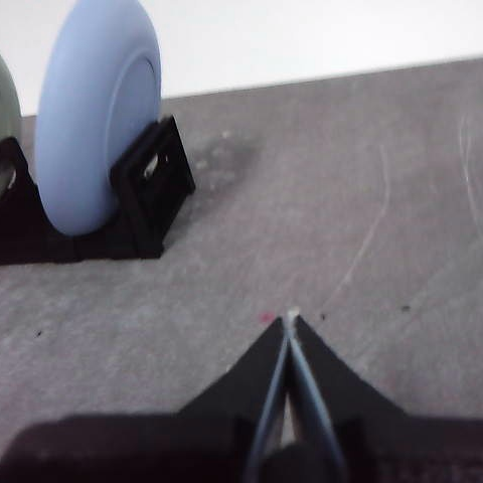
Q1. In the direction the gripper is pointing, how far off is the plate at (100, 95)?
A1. Roughly 7.9 in.

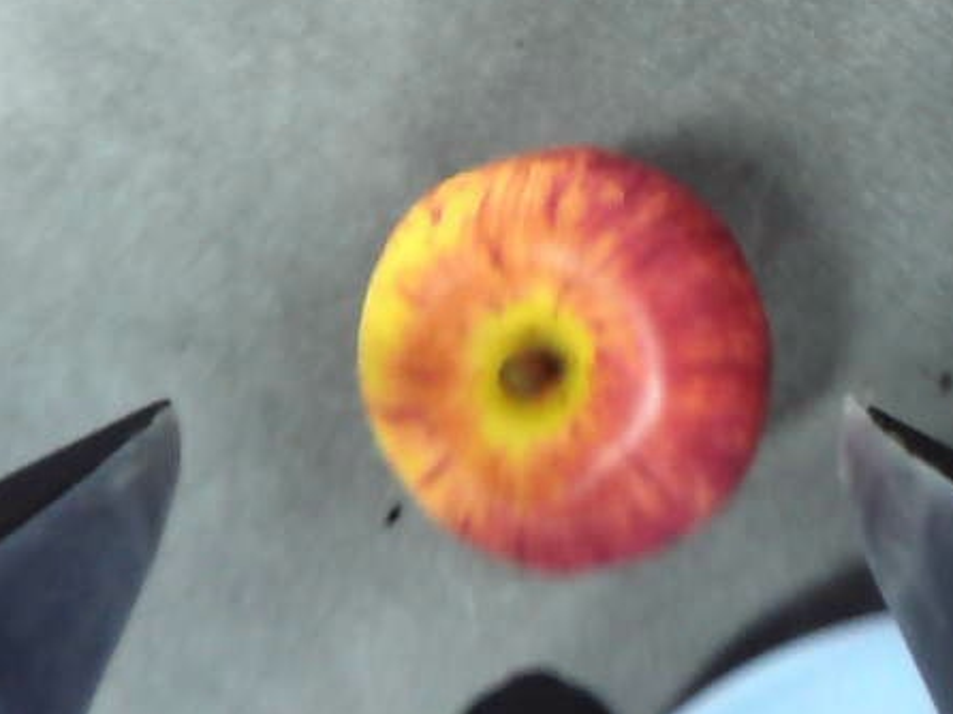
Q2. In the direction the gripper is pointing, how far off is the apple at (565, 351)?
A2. Roughly 0.6 in.

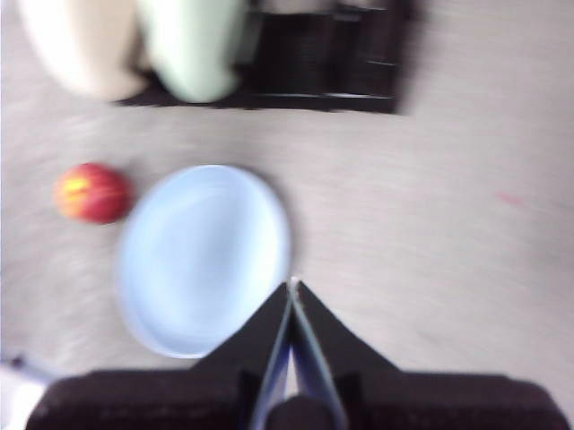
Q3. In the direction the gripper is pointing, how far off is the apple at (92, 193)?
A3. Roughly 12.2 in.

